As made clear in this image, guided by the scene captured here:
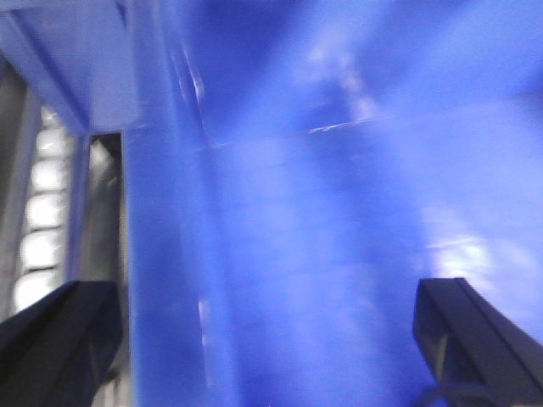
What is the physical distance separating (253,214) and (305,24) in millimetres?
144

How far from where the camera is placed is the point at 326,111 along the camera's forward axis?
0.35m

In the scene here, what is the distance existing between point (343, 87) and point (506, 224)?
0.16 m

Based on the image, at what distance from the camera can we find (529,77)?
0.35 m

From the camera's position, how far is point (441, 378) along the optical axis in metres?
0.10

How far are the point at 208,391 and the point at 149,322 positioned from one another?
3.1 cm

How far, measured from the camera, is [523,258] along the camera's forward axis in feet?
1.02

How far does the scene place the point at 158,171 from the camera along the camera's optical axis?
17.6cm

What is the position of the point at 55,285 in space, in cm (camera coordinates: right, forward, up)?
(-16.5, 34.3, -8.2)

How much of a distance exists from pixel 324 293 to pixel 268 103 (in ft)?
0.49

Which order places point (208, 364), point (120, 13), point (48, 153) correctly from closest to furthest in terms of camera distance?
point (208, 364) < point (120, 13) < point (48, 153)

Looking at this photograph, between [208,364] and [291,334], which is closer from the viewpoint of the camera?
[208,364]

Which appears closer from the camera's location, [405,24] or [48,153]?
[405,24]

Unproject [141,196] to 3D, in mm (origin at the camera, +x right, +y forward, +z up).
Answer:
(-49, 172, -5)

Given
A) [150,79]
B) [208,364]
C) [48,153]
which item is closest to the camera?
[208,364]

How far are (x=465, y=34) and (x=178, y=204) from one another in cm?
24.6

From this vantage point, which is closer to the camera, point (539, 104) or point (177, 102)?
point (177, 102)

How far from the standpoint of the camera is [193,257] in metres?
0.17

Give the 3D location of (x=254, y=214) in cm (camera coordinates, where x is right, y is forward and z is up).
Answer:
(-0.5, 32.7, -2.4)

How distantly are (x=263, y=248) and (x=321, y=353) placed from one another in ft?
0.27

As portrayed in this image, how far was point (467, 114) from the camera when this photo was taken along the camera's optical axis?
36.3cm

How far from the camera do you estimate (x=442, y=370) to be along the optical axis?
9.7 cm

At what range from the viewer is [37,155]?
0.39m
